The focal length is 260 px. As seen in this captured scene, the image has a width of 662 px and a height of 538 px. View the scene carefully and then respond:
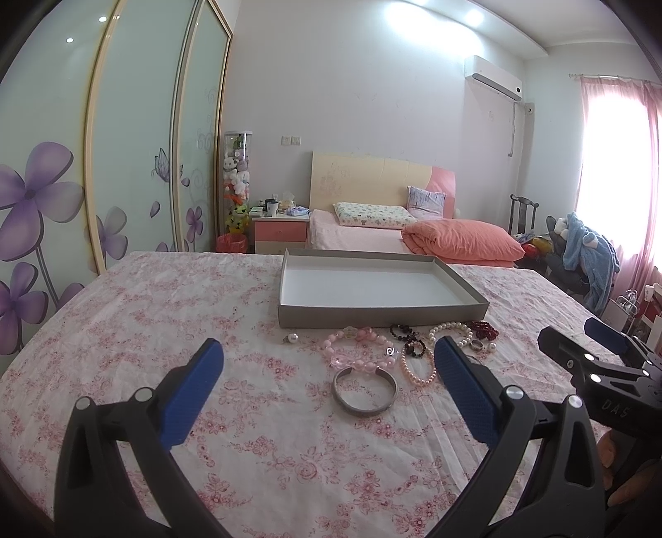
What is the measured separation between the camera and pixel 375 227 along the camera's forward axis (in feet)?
6.530

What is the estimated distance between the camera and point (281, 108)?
6.453ft

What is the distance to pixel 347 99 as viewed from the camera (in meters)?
1.993

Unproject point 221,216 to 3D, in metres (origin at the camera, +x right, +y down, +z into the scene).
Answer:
(-1.066, -0.524, 2.299)

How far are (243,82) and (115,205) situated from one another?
5.843 ft

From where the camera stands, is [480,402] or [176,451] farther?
[176,451]

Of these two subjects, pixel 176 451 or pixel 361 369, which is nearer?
pixel 176 451

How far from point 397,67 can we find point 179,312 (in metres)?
2.744

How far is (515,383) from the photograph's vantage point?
0.237 meters

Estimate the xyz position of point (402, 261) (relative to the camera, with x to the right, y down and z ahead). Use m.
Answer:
(0.158, -0.019, 0.536)

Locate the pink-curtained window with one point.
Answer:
[612,174]

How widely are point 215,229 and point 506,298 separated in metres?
2.393

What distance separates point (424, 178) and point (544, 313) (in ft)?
7.313

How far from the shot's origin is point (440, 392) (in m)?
0.237

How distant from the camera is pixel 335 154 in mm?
2157

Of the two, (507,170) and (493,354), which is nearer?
(493,354)

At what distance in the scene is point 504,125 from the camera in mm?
2184

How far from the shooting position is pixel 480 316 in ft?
1.190
